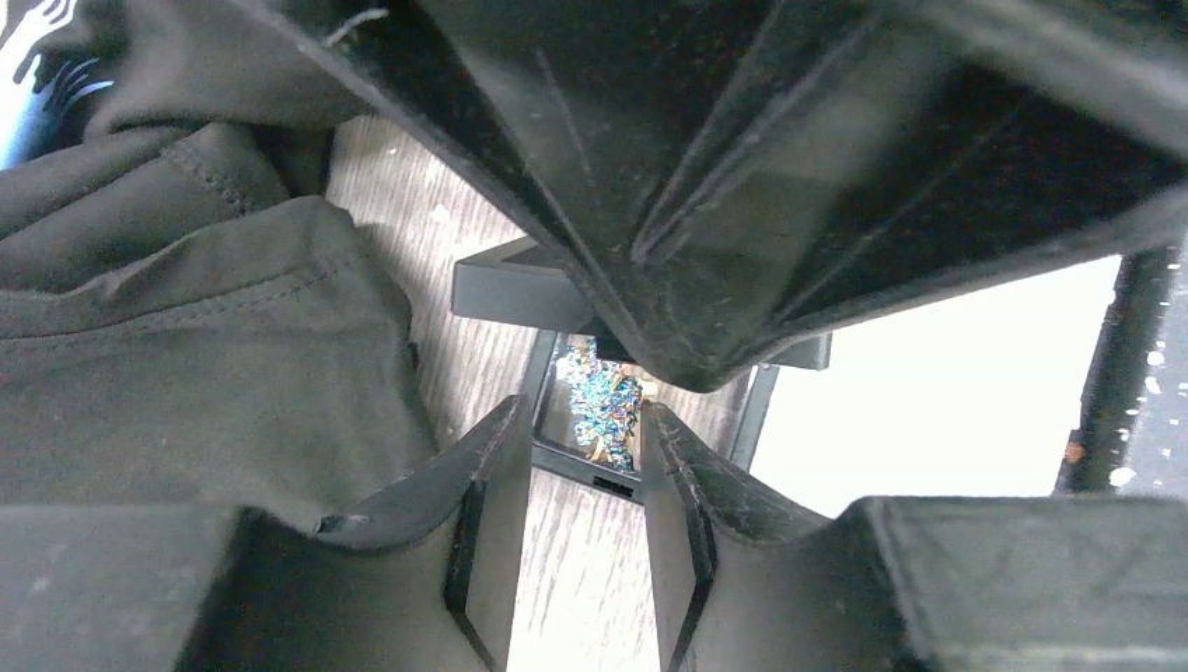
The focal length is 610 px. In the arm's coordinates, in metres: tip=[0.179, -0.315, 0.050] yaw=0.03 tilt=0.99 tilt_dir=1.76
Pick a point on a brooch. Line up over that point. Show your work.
Brooch: pixel (603, 403)
Where the gripper would land: (611, 409)
Error right in the picture ~ -0.002 m
Error up in the picture ~ 0.002 m
Picture right, in the arm's axes = (cos(yaw), sin(yaw)) = (cos(0.03), sin(0.03)) = (1.000, 0.030)
Picture up, in the arm's axes = (-sin(yaw), cos(yaw)) = (-0.030, 1.000)
Move = error right * picture right + error up * picture up = -0.002 * (1.000, 0.030) + 0.002 * (-0.030, 1.000) = (-0.002, 0.002) m
New position = tip + move = (0.179, -0.315) + (-0.002, 0.002) = (0.177, -0.313) m
Length of the move = sqrt((-0.002)**2 + 0.002**2) = 0.003 m
Lined up to begin with (within 0.02 m)? 0.003 < 0.02, so yes
